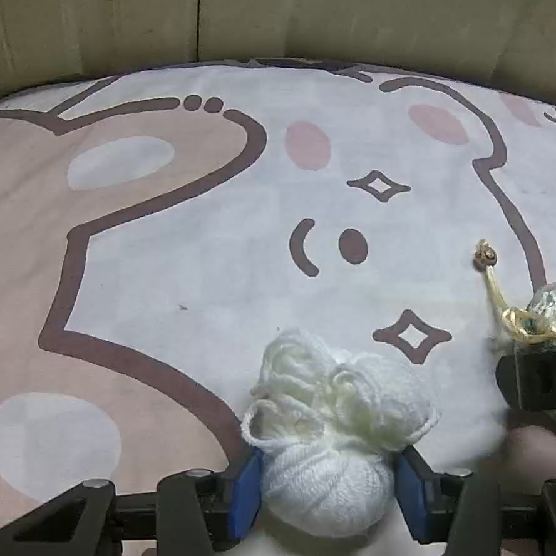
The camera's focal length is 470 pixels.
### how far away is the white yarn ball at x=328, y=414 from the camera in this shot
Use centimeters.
Depth: 13.8 centimeters.

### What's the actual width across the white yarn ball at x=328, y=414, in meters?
Close to 0.046 meters.

